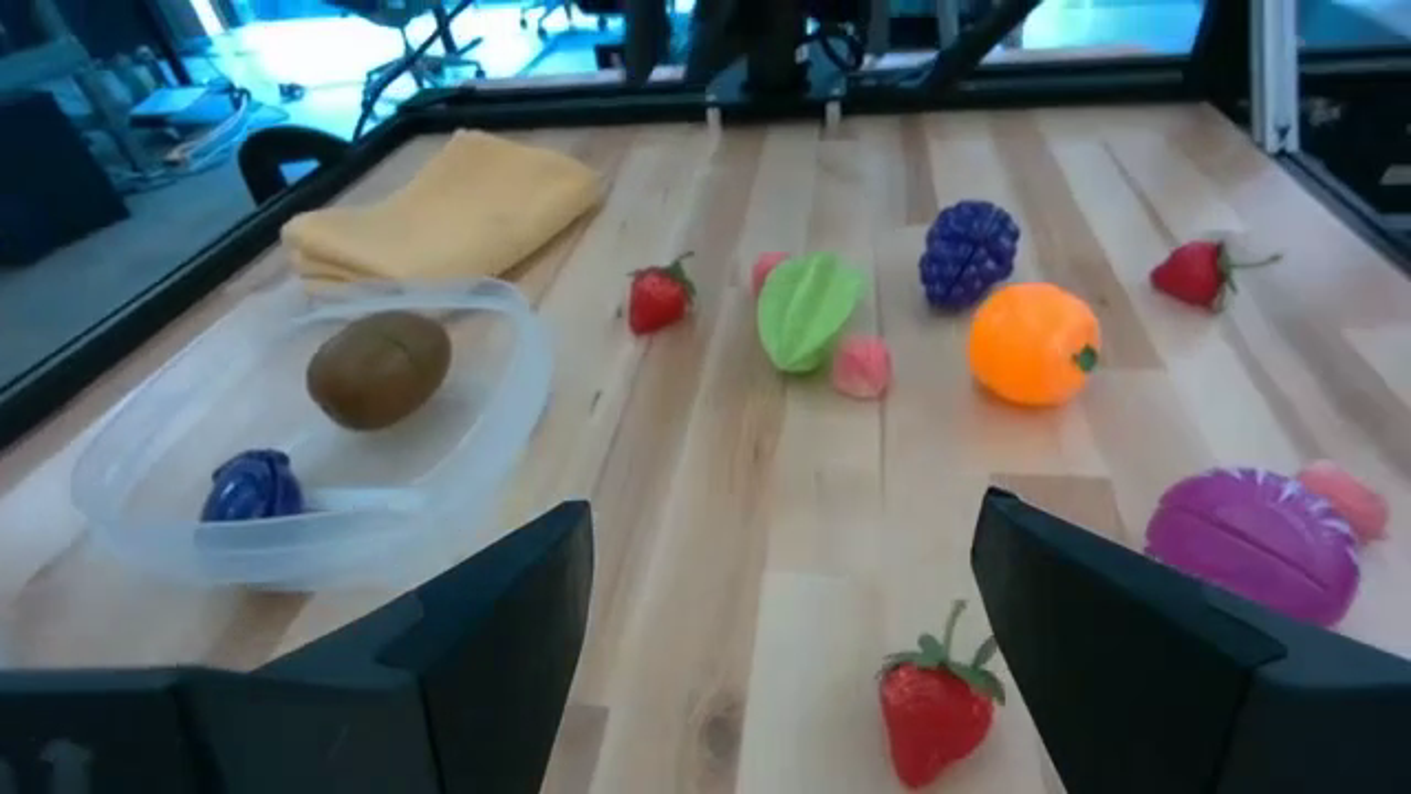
Looking at this photo's reflection in a mirror, which side of the picture is the kiwi on, left or right? Answer: right
Which way should the tupperware be pushed to move it toward the nearest side edge of the photo, left or right? Answer: left
